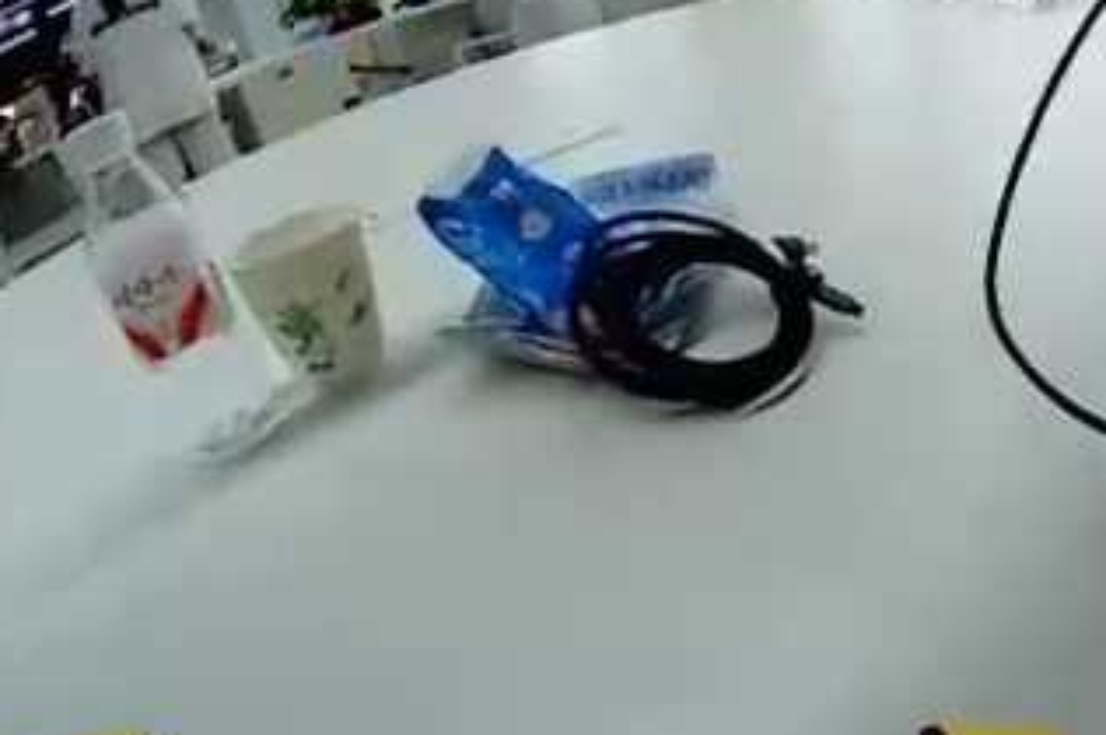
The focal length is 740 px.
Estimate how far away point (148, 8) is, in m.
2.063
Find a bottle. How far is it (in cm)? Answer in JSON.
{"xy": [148, 264], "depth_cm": 28.8}
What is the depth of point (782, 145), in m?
0.522
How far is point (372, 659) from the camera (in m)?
0.233
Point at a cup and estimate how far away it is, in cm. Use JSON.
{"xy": [302, 267], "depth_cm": 33.0}
